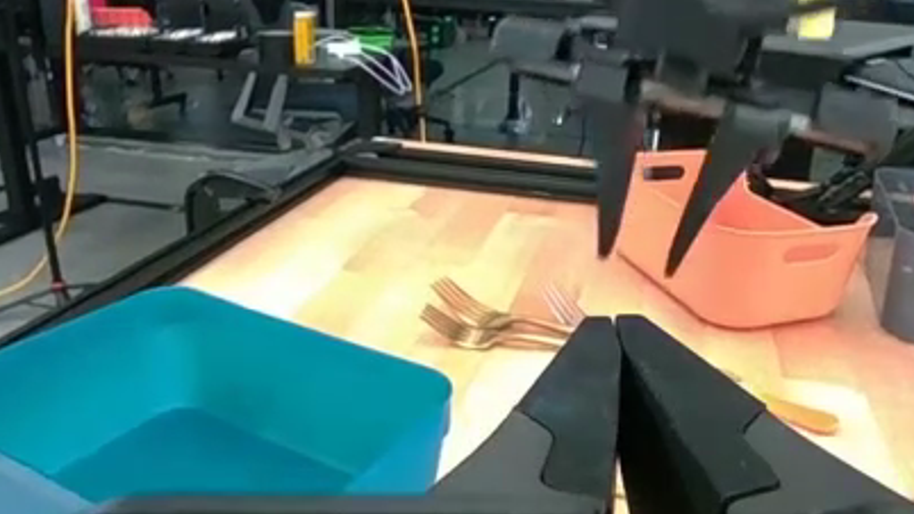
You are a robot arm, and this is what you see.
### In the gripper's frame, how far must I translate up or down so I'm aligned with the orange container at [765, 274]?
15.2 cm down.

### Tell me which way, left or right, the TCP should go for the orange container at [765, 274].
Right.

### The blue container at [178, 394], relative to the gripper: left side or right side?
Left.

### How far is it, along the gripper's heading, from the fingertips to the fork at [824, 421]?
25.8 cm.

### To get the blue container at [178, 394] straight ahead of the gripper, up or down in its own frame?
Down.

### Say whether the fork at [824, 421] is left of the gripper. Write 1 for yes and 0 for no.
0

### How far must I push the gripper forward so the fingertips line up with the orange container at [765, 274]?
36.2 cm.

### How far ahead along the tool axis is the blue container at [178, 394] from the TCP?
23.8 cm.

